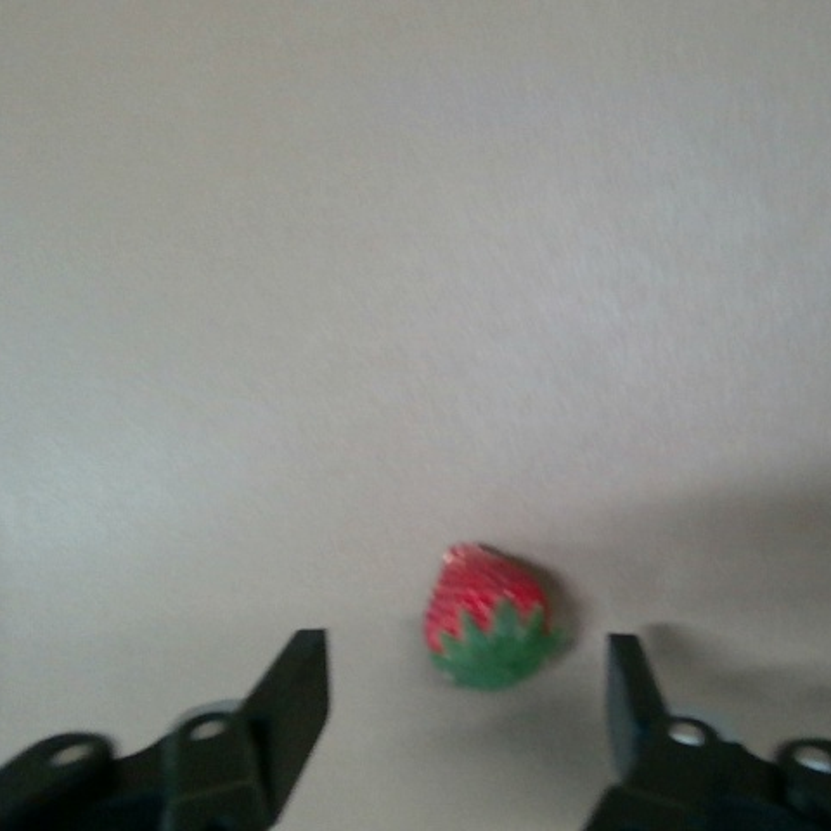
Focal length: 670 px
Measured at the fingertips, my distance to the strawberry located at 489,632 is 0.01 m.
